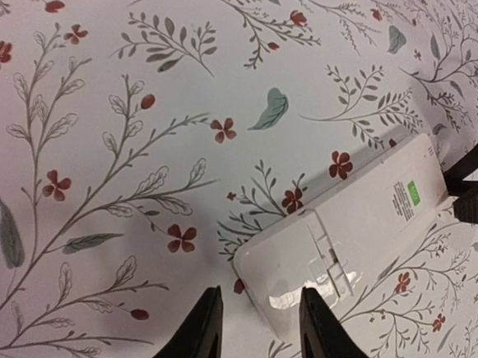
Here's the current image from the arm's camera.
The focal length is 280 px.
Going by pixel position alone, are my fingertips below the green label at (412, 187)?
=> Yes.
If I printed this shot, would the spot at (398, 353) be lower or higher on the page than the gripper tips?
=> In the shot, the spot at (398, 353) appears lower than the gripper tips.
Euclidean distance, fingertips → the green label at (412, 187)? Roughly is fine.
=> 11 cm, roughly.
